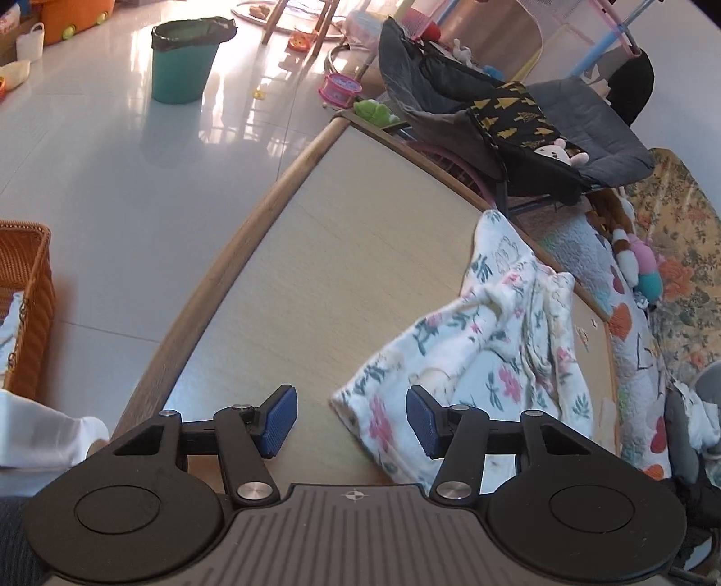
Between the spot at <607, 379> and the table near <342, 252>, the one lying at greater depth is the spot at <607, 379>.
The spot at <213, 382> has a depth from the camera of 0.161 m.
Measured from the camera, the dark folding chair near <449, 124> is 0.509 m away.
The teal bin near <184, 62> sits 0.718 m from the camera.
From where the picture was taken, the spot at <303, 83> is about 1.254 m away.
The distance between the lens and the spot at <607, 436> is 0.314 m.
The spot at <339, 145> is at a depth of 0.308 m.
